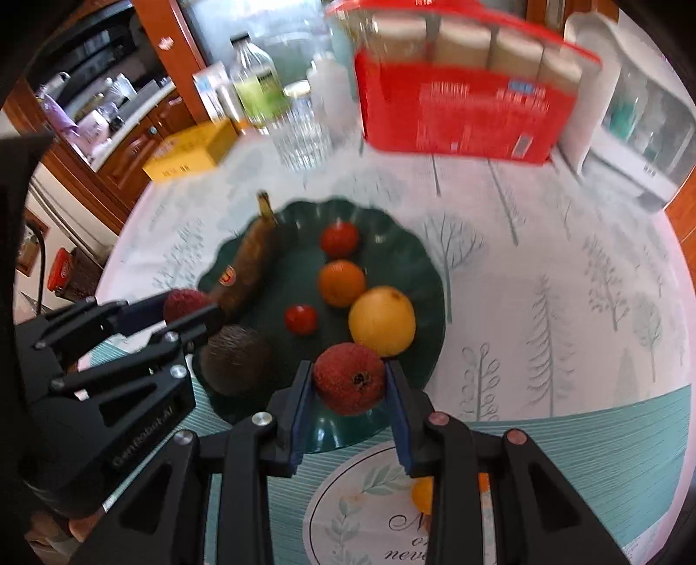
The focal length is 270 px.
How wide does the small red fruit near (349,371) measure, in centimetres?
3.0 cm, roughly.
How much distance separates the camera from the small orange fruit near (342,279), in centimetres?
The small orange fruit near (342,279) sits about 21.0 cm away.
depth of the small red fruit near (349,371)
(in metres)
Depth: 0.104 m.
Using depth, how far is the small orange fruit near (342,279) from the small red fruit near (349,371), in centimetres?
I'd say 11.5 cm.
